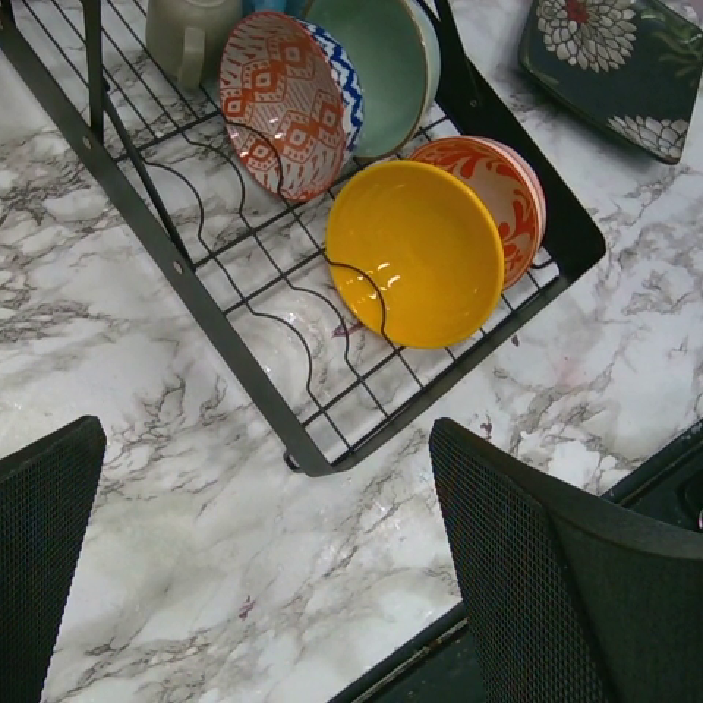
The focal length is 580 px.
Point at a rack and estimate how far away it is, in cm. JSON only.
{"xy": [239, 252], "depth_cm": 41.5}
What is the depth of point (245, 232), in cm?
42.1
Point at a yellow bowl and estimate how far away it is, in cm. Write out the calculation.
Location: (409, 227)
Edge pixels: (415, 163), (415, 346)
Size in pixels = 346 - 163 = 183 px
Real size ~ 12.2 cm
Distance from the camera = focal length * real size / size in pixels = 580 * 12.2 / 183 = 38.7 cm
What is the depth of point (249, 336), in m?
0.403
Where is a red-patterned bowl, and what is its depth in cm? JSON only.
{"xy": [279, 91], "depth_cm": 40.5}
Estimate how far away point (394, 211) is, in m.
0.371
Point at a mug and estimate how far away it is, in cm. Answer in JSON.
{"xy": [188, 32], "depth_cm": 36.8}
